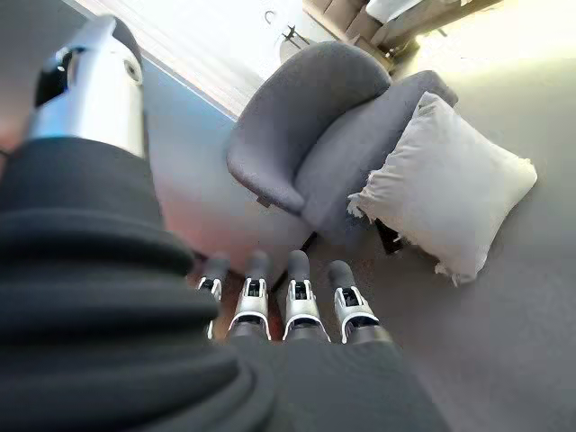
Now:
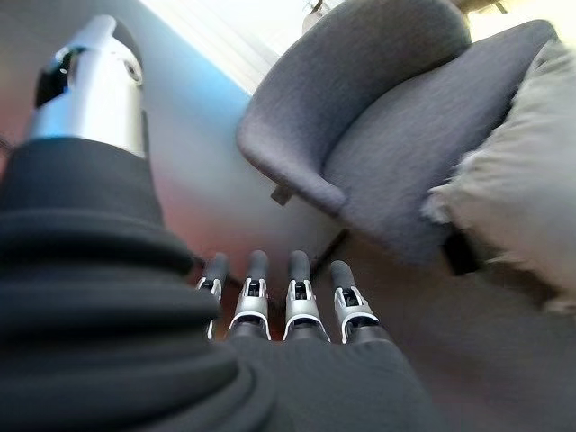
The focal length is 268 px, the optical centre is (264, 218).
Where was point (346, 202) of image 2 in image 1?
[304, 205]
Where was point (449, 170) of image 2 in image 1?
[362, 182]
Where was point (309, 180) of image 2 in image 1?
[278, 189]
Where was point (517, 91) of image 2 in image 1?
[404, 127]
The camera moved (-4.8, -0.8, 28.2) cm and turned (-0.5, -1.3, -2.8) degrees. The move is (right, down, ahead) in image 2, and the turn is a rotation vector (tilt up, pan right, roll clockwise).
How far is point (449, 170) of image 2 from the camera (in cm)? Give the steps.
In image 1: (362, 182)
Lens distortion: small
Corrected for the turn = (362, 182) rotated by (0.5, 1.3, 2.8) degrees = (371, 184)
Parallax in x = 371 - 449 = -78 px
Pixels from centre = 371 - 264 = 107 px
Depth = (focal length * move right - pixels from centre * move ahead) / parallax = (268 * (-4.8) - 107 * 28.2) / (-78) = (-1286.4 - 3017.4) / (-78) = -4303.8 / (-78) = 55.2 cm
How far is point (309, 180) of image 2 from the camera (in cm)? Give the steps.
In image 1: (278, 189)
Lens distortion: small
Corrected for the turn = (278, 189) rotated by (0.5, 1.3, 2.8) degrees = (286, 187)
Parallax in x = 286 - 309 = -23 px
Pixels from centre = 286 - 264 = 22 px
Depth = (focal length * move right - pixels from centre * move ahead) / parallax = (268 * (-4.8) - 22 * 28.2) / (-23) = (-1286.4 - 620.4) / (-23) = -1906.8 / (-23) = 82.9 cm
